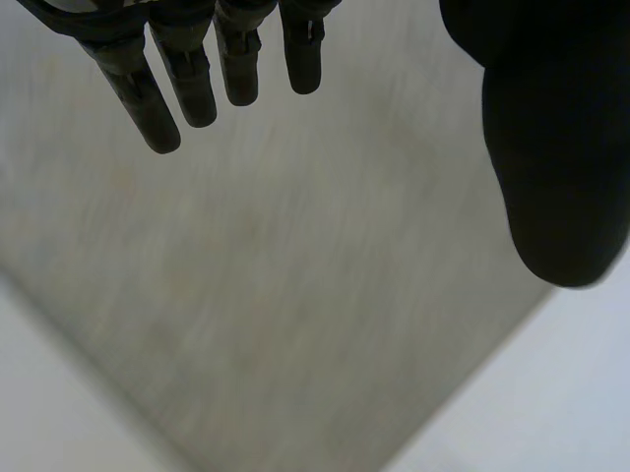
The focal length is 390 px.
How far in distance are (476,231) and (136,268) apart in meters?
0.534

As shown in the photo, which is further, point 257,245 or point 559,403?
point 257,245

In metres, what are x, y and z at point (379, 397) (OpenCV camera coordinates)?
(0.097, 0.243, 0.589)

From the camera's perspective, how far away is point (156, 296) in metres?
0.569

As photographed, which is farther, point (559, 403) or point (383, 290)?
point (383, 290)

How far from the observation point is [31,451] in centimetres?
50.7

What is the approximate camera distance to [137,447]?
549 mm

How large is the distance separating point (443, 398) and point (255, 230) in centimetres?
39.2

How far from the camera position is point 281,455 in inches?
22.37

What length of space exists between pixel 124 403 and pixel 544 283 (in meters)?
0.678

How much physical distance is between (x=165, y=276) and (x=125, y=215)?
4.30 inches

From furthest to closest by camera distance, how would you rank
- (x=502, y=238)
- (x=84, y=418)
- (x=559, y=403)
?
(x=502, y=238) → (x=84, y=418) → (x=559, y=403)

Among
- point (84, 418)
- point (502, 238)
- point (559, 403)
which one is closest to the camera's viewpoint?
point (559, 403)

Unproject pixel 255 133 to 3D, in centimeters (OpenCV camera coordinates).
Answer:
(-9.5, -16.7, 60.6)

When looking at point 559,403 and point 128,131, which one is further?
point 128,131

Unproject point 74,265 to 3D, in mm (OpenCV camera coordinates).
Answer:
(-352, 37, 559)

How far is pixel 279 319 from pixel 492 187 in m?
0.409

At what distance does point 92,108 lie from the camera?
57.6cm

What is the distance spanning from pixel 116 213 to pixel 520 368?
632mm

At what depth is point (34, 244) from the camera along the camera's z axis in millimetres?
553

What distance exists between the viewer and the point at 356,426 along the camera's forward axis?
583mm

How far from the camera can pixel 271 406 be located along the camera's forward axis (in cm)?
57.3

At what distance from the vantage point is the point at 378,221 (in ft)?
2.014
